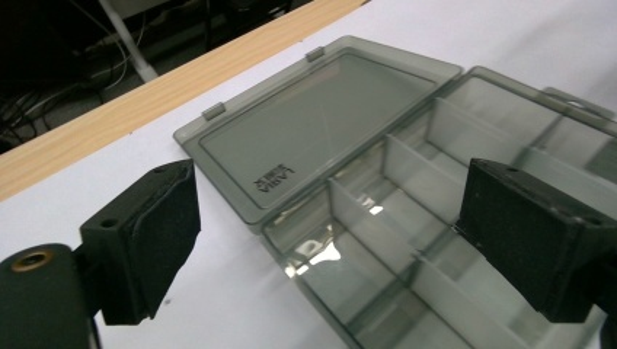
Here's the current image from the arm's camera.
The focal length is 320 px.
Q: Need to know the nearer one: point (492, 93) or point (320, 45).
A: point (492, 93)
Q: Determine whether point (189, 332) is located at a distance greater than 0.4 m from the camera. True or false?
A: false
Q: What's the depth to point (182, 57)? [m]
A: 1.528 m
